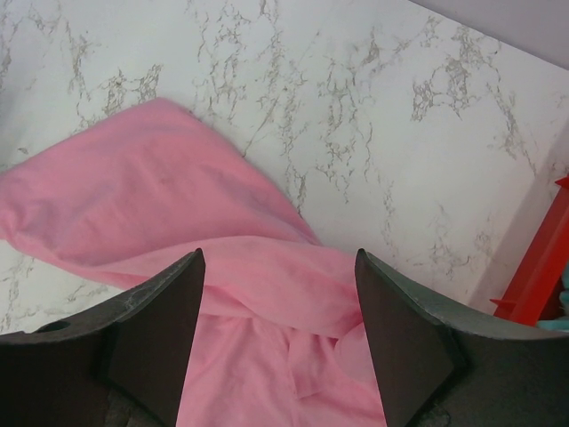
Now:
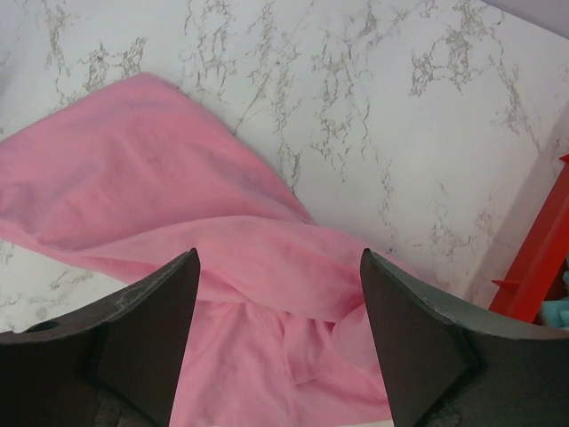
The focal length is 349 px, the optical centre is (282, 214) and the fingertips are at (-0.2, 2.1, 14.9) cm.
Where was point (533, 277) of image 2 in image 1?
[528, 297]
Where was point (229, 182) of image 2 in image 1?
[238, 203]
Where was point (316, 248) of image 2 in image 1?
[320, 267]
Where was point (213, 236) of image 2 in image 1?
[223, 254]
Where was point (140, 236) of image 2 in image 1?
[154, 253]
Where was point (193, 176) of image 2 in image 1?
[204, 196]
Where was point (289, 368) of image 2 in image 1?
[293, 382]
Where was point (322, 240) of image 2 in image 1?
[326, 260]
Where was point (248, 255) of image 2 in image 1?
[255, 273]
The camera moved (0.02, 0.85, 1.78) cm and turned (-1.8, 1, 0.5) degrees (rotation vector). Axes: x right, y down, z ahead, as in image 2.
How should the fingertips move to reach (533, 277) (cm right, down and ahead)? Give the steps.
Same point in image 1: (528, 297)
Lens distortion: small
Corrected for the turn = (528, 297) rotated by (1.8, -1, -0.5) degrees = (518, 283)
Shift in x = 518 − 533 = -15 px
Pixels from centre = 518 − 282 = 236 px
Depth = (focal length × move right − pixels from centre × move ahead) / shift = (349 × 0.02 − 236 × 1.78) / (-15) = (6.98 − 420.08) / (-15) = -413.1 / (-15) = 27.5 cm
Right of the camera ≈ 20.1 cm
Down from the camera ≈ 5.1 cm
From the fingertips = (right, down, depth) − fingertips = (20.1, 5.1, 27.5) − (-0.2, 2.1, 14.9) = (20.3, 3.0, 12.6) cm
Between the fingers? no
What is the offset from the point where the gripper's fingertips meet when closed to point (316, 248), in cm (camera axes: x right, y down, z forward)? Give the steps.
Same point in image 1: (320, 267)
Lens distortion: small
Corrected for the turn = (320, 267) rotated by (1.8, -1, -0.5) degrees = (314, 255)
Shift in y = 255 − 248 = 7 px, too small to triangulate
Depth ≈ 29.8 cm
Right of the camera = (x − centre x) × depth / focal length = (316 − 282) × 29.8 / 349 = 2.9 cm
Down from the camera = (y − centre y) × depth / focal length = (248 − 214) × 29.8 / 349 = 2.9 cm
From the fingertips = (right, down, depth) − fingertips = (2.9, 2.9, 29.8) − (-0.2, 2.1, 14.9) = (3.1, 0.8, 14.9) cm
Between the fingers? no
